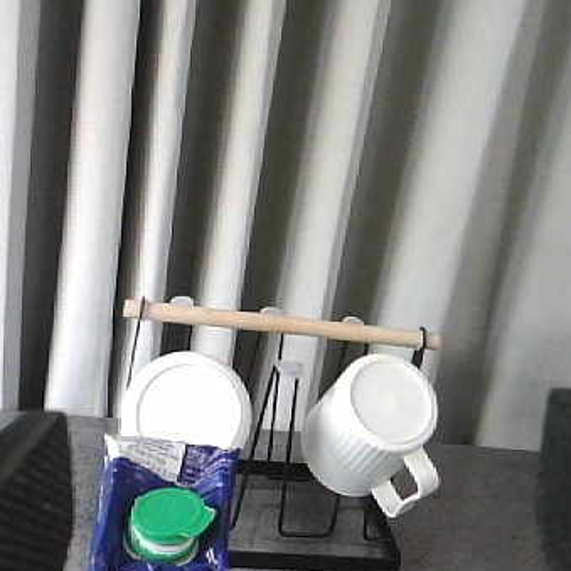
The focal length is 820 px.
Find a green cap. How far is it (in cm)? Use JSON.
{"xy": [167, 517], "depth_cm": 34.9}
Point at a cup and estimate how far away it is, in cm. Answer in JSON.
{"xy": [369, 426], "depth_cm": 58.6}
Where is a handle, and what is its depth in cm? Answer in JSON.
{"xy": [418, 464], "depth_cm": 58.9}
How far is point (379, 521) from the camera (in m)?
0.698
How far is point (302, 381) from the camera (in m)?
0.793
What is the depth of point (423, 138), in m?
0.783
